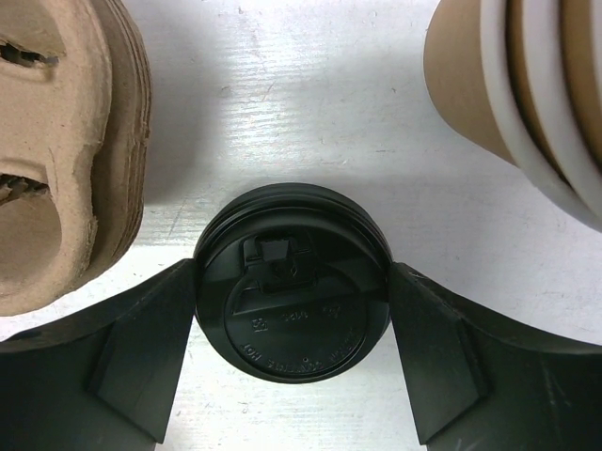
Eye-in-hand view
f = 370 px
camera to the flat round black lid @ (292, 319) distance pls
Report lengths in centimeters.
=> I'd estimate 14.7 cm.
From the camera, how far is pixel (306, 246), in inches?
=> Its depth is about 5.3 in.
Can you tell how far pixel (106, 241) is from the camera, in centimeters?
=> Approximately 10.7 cm.
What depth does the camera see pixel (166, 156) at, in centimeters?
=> It's roughly 15.7 cm from the lens.
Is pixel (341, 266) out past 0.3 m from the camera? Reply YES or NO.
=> NO
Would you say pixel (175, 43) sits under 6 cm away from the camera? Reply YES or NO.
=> NO
